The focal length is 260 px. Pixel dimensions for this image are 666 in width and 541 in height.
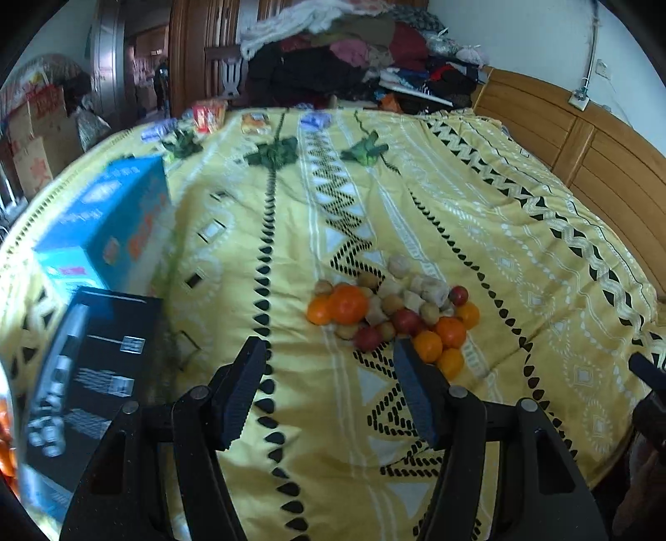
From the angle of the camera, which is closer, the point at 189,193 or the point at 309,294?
the point at 309,294

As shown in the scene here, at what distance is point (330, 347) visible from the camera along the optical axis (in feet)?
0.879

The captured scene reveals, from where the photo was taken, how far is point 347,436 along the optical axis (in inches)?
7.75

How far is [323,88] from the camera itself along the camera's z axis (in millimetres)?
1106

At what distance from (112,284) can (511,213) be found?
71.4 centimetres

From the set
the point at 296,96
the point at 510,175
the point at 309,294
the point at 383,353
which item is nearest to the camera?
the point at 383,353

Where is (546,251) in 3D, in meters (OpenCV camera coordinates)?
(0.455, -0.055, 0.403)

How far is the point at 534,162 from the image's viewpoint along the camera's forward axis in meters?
0.657

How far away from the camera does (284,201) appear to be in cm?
41.9

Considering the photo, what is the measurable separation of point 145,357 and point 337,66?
148.5 centimetres

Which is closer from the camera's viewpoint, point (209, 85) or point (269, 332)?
point (269, 332)

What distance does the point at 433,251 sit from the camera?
1.311 ft

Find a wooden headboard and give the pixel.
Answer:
(582, 137)

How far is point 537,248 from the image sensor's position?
16.32 inches

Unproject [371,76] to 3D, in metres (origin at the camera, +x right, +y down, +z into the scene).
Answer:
(0.217, -1.109, 1.083)

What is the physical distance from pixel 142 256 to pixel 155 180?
0.285ft

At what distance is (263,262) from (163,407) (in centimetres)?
27.4

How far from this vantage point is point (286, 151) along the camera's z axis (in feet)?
1.737
